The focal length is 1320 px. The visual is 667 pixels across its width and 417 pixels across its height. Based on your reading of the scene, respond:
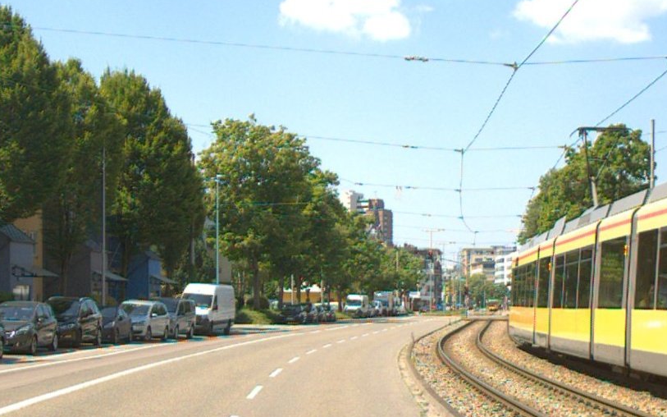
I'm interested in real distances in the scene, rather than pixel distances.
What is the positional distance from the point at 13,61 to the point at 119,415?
3738cm

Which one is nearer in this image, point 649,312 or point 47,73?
point 649,312

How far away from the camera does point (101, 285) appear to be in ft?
230

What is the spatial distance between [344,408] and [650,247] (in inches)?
259

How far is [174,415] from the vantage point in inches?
680

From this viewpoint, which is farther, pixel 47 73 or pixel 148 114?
pixel 148 114

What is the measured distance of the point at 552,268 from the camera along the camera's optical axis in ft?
108

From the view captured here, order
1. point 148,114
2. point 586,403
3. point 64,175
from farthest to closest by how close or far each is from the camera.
1. point 148,114
2. point 64,175
3. point 586,403

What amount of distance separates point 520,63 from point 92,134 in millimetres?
40452

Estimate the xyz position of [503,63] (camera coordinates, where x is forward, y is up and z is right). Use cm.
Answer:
(2522, 259, 320)

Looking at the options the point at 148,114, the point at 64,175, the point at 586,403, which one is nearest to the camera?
the point at 586,403

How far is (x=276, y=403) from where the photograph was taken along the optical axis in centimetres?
1960

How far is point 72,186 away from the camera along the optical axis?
6273cm

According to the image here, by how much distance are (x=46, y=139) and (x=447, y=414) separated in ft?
128

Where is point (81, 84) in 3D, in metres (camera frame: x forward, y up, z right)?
(62.92, 5.54, -11.85)

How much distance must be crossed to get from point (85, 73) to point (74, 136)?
1155 cm

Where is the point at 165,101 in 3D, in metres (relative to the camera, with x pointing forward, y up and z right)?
(75.34, 5.72, -9.48)

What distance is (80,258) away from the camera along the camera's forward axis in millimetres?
68575

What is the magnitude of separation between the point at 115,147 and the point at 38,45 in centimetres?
1107

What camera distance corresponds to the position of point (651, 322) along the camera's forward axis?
851 inches

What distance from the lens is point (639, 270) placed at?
74.9 ft

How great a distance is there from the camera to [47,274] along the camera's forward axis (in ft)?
192
